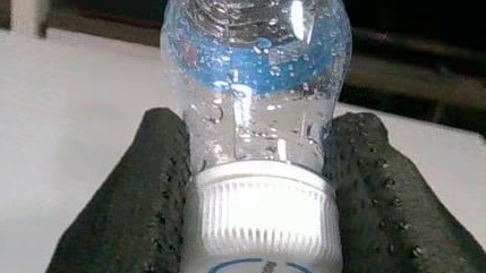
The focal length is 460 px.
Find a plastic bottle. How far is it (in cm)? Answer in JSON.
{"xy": [256, 54], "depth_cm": 10.3}
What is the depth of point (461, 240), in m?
0.063
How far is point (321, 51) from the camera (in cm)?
10.6
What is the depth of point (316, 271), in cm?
8.0
